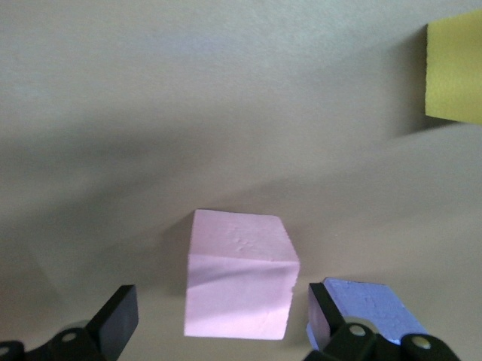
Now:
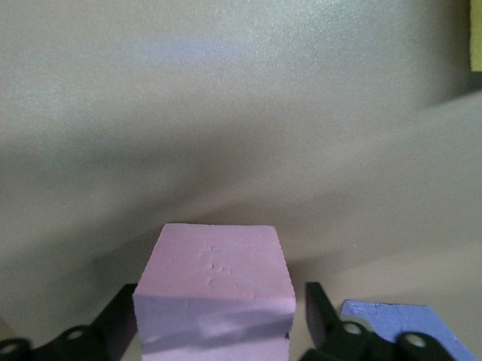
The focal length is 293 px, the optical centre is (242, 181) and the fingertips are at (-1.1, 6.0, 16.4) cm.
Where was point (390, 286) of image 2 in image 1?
[359, 268]
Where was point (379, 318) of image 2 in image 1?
[350, 290]
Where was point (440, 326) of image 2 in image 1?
[395, 300]
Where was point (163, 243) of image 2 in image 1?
[198, 223]
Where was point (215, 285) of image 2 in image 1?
[244, 252]
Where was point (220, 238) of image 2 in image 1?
[240, 222]
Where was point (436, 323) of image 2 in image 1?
[392, 298]
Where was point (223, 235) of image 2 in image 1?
[242, 220]
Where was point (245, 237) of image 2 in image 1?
[259, 222]
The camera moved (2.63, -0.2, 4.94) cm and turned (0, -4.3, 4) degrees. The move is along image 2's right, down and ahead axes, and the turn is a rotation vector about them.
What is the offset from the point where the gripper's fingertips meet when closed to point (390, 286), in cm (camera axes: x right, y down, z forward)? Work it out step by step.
Match in image 1: (359, 268)
Lens distortion: small
Corrected for the turn = (359, 268) rotated by (0, 4.3, -4) degrees = (391, 262)
Parallax in y = 262 - 286 = -24 px
Pixels from centre = 262 - 181 = 81 px
Depth = (focal length × move down - pixels from centre × move ahead) / parallax = (293 × (-0.2) - 81 × 4.94) / (-24) = (-58.6 - 400.14) / (-24) = -458.74 / (-24) = 19.1 cm
Right of the camera ≈ 9.8 cm
Down from the camera ≈ 7.0 cm
Offset = (right, down, depth) - fingertips = (9.8, 7.0, 19.1) - (-1.1, 6.0, 16.4) = (10.9, 1.0, 2.7) cm
Would closing now pinch that exact spot? no
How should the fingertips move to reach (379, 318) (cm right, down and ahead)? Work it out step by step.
Match in image 1: (350, 290)
Lens distortion: small
Corrected for the turn = (350, 290) rotated by (0, 4.3, -4) degrees = (383, 285)
Parallax in y = 285 - 318 = -33 px
Pixels from centre = 285 - 181 = 104 px
Depth = (focal length × move down - pixels from centre × move ahead) / parallax = (293 × (-0.2) - 104 × 4.94) / (-33) = (-58.6 - 513.76) / (-33) = -572.36 / (-33) = 17.3 cm
Right of the camera ≈ 8.2 cm
Down from the camera ≈ 8.3 cm
Offset = (right, down, depth) - fingertips = (8.2, 8.3, 17.3) - (-1.1, 6.0, 16.4) = (9.3, 2.3, 0.9) cm
Would closing now pinch that exact spot? no
